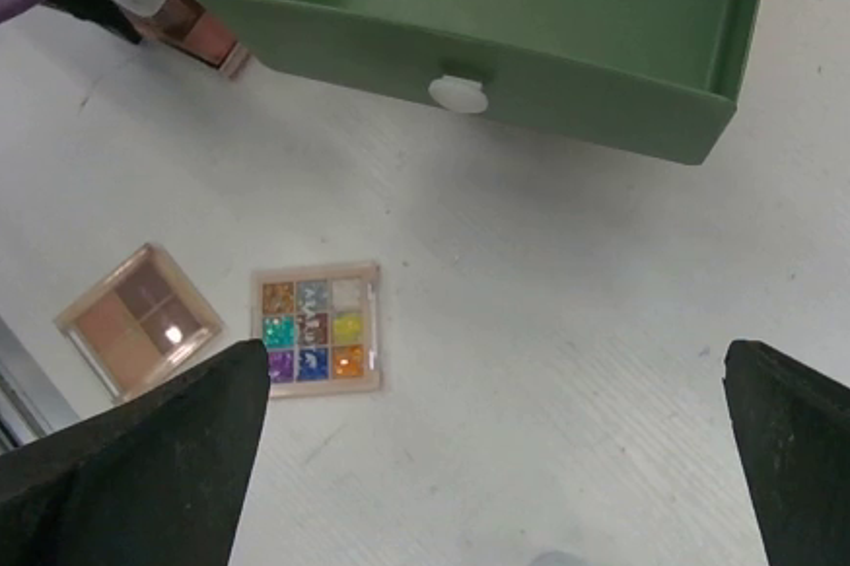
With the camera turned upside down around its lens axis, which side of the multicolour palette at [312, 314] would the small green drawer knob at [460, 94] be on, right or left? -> left
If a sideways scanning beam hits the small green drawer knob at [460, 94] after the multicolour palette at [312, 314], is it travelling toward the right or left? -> right
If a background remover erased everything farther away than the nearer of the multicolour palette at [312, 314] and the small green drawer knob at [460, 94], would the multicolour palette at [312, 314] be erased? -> yes
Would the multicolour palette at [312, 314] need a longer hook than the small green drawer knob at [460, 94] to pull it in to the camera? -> yes
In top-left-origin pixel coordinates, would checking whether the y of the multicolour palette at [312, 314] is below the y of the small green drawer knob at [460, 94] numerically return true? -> no
